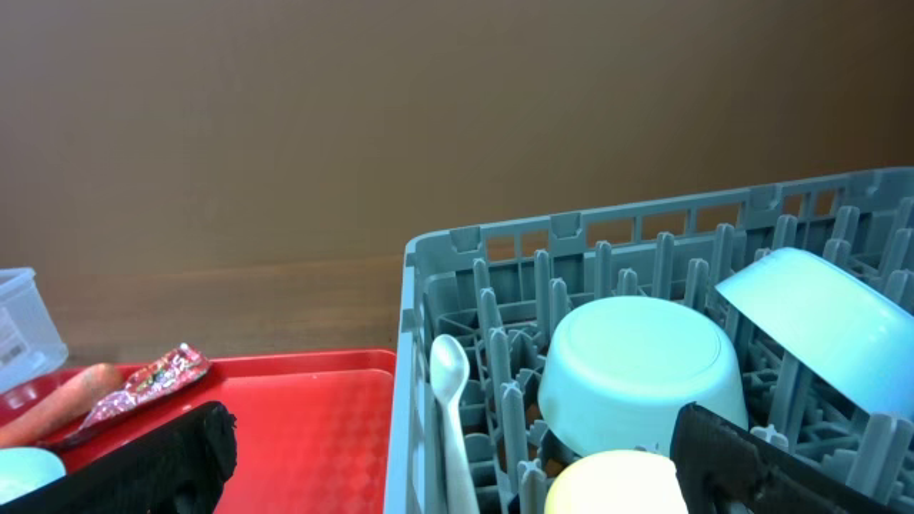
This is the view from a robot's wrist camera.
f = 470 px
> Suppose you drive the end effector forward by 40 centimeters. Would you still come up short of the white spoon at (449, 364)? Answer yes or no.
no
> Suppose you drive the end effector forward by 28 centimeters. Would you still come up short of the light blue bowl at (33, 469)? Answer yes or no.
no
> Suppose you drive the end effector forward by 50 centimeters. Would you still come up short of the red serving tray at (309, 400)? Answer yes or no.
no
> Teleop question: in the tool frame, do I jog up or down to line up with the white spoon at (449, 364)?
down
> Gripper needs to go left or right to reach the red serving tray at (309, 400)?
left
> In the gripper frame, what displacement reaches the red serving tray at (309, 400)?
left 12.4 centimeters / down 20.5 centimeters / forward 23.4 centimeters
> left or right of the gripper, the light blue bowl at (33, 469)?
left
